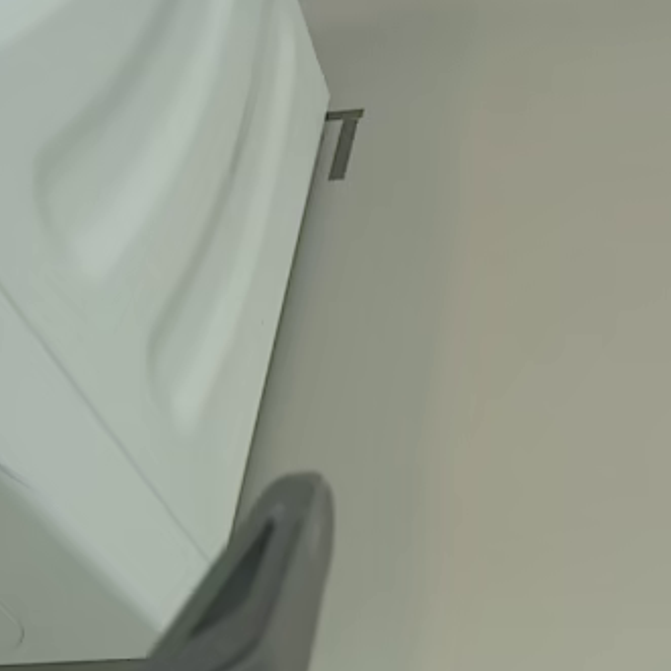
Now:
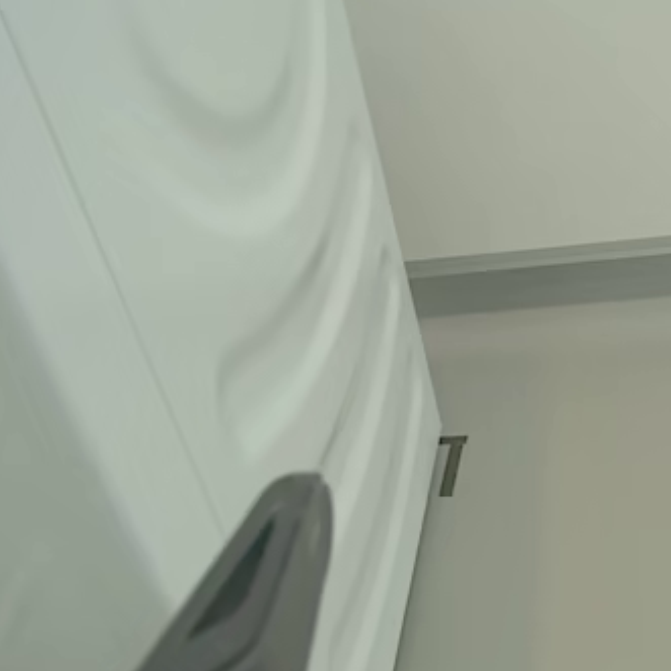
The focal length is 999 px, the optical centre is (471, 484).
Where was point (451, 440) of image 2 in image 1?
[341, 115]
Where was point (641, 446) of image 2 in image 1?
[571, 111]
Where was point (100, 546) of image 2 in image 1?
out of view
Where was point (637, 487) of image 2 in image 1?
[565, 159]
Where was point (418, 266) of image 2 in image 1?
out of view
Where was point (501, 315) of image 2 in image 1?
out of view
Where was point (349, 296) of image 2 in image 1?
out of view
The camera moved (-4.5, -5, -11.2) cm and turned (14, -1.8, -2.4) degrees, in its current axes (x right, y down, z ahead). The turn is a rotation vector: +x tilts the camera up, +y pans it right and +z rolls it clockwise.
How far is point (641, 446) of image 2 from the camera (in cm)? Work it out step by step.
Same point in image 1: (571, 111)
Lens distortion: small
Corrected for the turn = (571, 111) rotated by (-14, 1.8, 2.4) degrees = (606, 375)
Parallax in y = 375 - 446 = -71 px
Pixels from centre = 375 - 484 = -109 px
Depth = (focal length × move down - pixels from centre × move ahead) / parallax = (999 × (-5) - (-109) × (-11.2)) / (-71) = (-4995 - 1220.8) / (-71) = -6215.8 / (-71) = 87.5 cm
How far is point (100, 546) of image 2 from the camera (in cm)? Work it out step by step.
Same point in image 1: out of view, so can't triangulate
Estimated depth ≈ 36.8 cm
